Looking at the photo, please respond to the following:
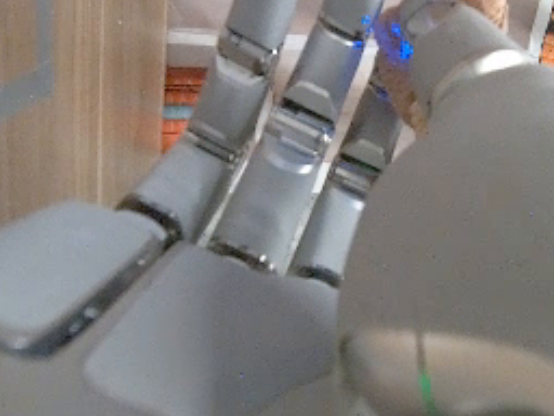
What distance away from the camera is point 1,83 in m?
0.294

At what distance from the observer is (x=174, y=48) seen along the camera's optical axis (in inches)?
22.80

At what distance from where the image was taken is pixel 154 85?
547 mm

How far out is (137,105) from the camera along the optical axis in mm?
511

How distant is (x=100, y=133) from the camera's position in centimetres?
43.7

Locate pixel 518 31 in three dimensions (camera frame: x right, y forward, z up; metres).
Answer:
(0.300, 0.543, 0.202)

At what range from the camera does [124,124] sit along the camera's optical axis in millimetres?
483

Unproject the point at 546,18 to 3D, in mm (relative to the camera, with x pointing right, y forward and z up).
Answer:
(329, 528, 214)

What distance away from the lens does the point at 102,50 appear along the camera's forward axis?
41.0 centimetres

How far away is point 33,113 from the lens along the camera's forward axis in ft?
1.091

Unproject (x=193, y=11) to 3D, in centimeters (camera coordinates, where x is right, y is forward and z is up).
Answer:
(-9.2, 56.2, 20.9)

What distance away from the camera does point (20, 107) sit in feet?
1.044
